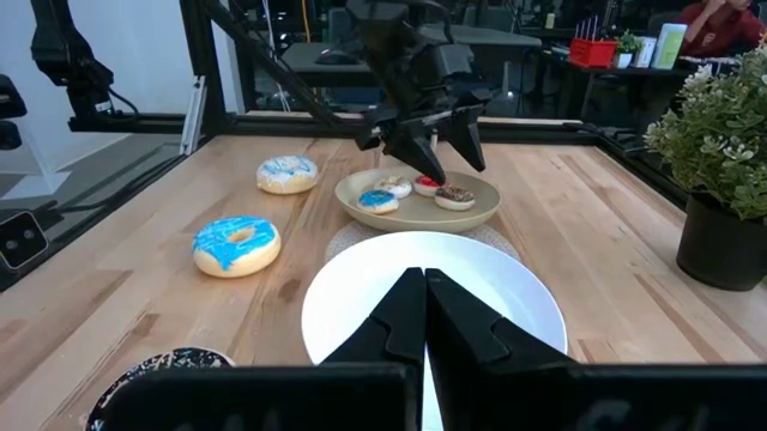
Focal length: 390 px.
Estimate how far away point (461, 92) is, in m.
0.46
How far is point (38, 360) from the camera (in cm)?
27.7
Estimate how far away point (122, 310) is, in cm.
32.4
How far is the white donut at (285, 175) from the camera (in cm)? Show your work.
Actual span ≈ 8.1 cm
Edges: (257, 174), (318, 174)
Apparent span = 318 − 257 = 61 px
Distance = focal length × actual span ÷ apparent span = 390 × 8.1 ÷ 61 = 51.8 cm
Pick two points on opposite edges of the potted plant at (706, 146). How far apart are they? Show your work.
Actual span ≈ 19.9 cm
Edges: (706, 67), (706, 283)
Apparent span = 283 − 67 = 216 px
